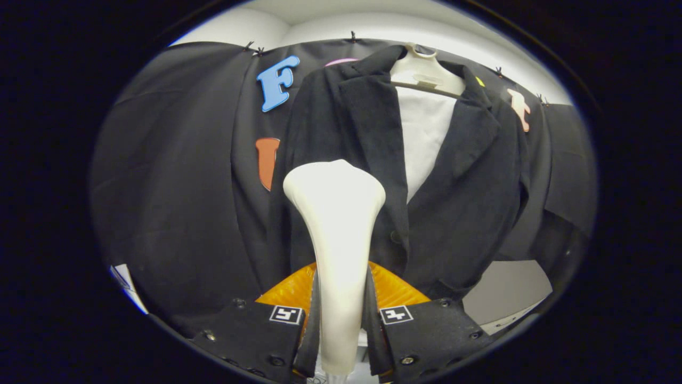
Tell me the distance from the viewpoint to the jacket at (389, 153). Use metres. ~0.187 metres
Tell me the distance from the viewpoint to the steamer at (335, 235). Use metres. ~0.124 metres
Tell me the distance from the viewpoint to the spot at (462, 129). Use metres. ~0.154 metres
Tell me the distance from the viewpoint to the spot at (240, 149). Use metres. ~0.716 metres
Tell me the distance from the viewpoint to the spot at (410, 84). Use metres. ~0.183 metres
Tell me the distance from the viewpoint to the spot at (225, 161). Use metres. ~0.683 metres
